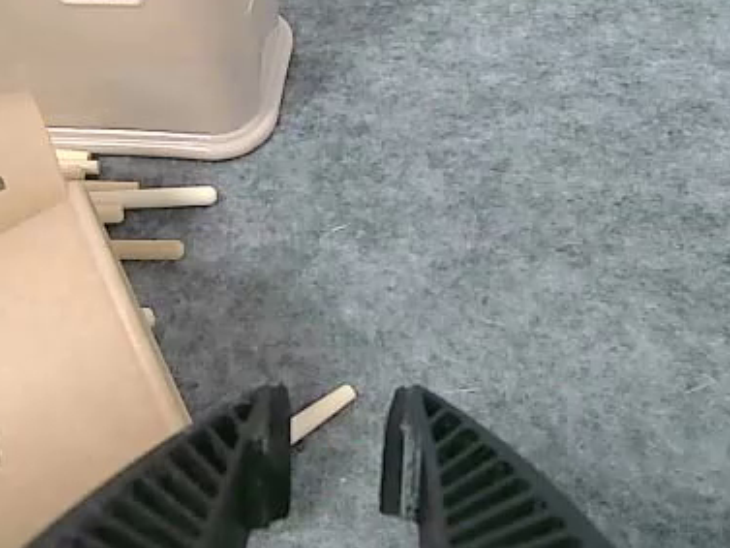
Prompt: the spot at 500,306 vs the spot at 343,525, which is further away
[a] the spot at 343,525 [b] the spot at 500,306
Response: [b] the spot at 500,306

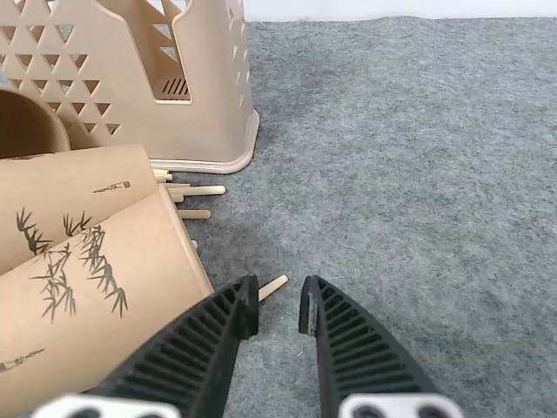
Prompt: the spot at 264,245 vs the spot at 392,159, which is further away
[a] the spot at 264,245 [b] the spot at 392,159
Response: [b] the spot at 392,159

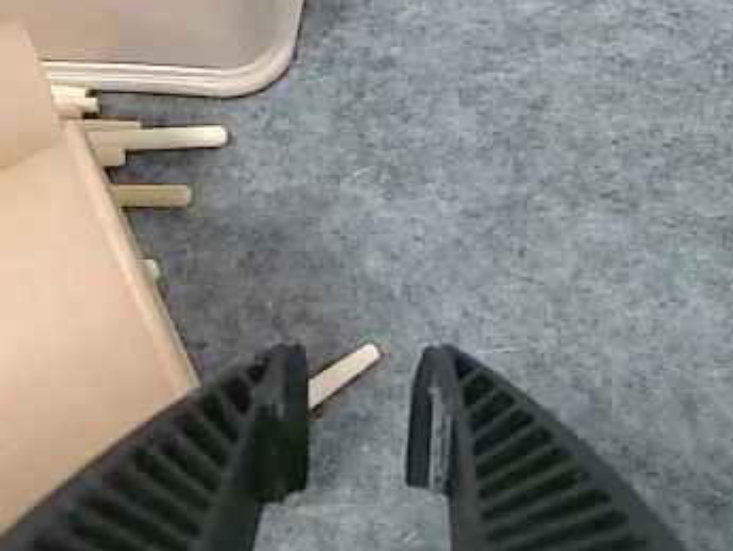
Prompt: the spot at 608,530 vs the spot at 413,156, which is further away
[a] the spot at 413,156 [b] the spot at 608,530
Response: [a] the spot at 413,156

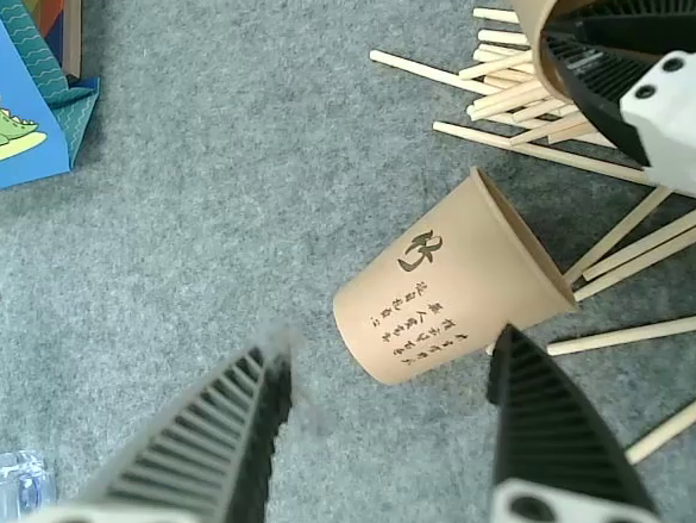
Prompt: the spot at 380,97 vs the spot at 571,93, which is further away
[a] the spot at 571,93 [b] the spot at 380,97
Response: [b] the spot at 380,97

